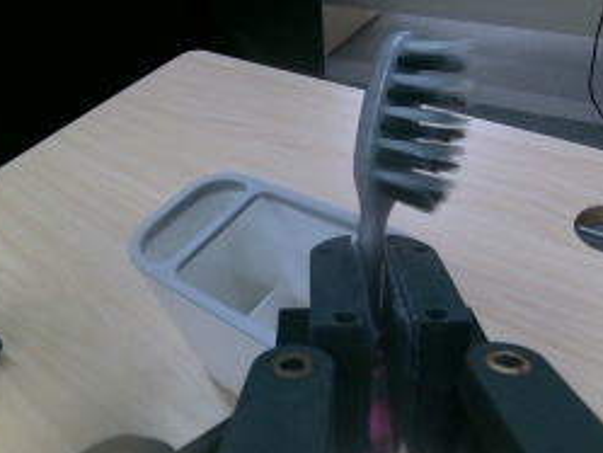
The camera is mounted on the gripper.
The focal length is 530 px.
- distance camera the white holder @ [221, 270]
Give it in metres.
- approximately 0.296 m
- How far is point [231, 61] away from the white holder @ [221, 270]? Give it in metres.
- approximately 0.432 m
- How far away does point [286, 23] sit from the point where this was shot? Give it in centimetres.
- approximately 149.7 cm
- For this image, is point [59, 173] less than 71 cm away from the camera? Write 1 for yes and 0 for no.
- 1
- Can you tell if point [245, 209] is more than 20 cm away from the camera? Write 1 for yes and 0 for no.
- 1
